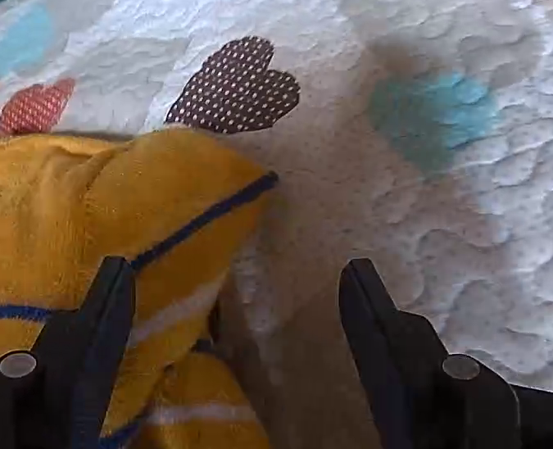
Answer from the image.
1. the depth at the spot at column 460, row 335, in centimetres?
15.2 cm.
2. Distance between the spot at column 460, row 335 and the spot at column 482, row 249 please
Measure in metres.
0.031 m.
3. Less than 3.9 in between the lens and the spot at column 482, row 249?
Nope.
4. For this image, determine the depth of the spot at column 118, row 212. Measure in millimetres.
161 mm.
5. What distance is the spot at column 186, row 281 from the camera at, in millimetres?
148 mm.
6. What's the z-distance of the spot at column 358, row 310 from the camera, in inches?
4.2 in.
